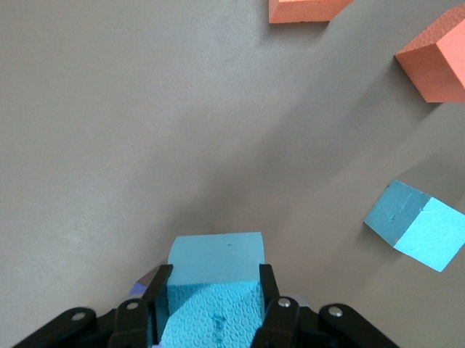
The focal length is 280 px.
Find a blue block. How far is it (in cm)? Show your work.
Location: (422, 228)
Edge pixels: (402, 252), (433, 198)
Apparent size = √((433 - 402)² + (252 - 198)²) = 62 px
Physical size ≈ 5.8 cm
Depth = focal length · physical size / apparent size = 280 · 5.8 / 62 = 26.2 cm
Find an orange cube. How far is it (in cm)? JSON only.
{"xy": [431, 59], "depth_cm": 23.4}
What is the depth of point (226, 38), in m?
0.269
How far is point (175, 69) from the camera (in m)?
0.276
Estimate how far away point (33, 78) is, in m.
0.276
